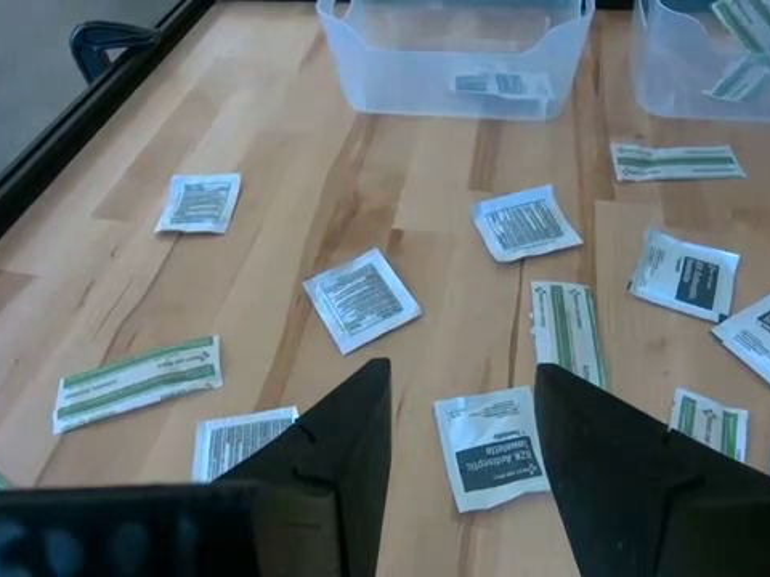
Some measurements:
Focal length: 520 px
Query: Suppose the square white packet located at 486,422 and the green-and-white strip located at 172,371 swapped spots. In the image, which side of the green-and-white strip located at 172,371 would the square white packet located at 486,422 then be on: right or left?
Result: left
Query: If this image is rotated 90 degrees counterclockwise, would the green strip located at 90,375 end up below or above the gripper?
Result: below
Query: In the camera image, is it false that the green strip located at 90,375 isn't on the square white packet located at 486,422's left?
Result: yes
